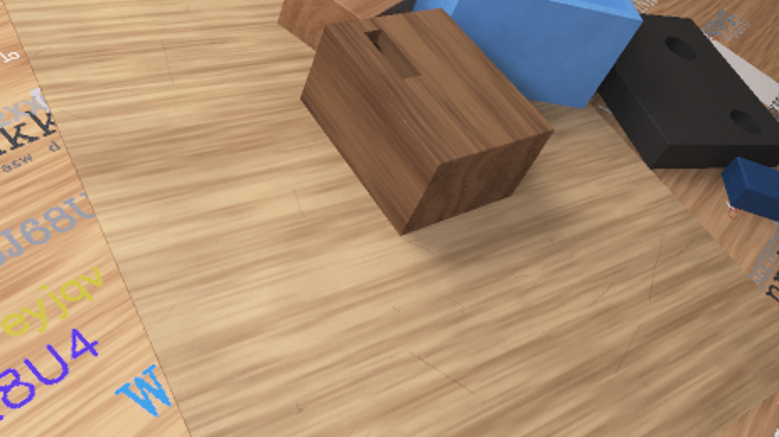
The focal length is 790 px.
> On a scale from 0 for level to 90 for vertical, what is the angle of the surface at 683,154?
around 90 deg
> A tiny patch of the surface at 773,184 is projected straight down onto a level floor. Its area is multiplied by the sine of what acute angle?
around 89 deg
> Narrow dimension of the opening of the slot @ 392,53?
around 13 mm
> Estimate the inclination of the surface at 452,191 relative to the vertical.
around 0 deg
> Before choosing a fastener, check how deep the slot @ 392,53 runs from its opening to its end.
around 10 mm
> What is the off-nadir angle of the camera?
around 44 deg
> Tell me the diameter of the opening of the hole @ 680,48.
around 27 mm
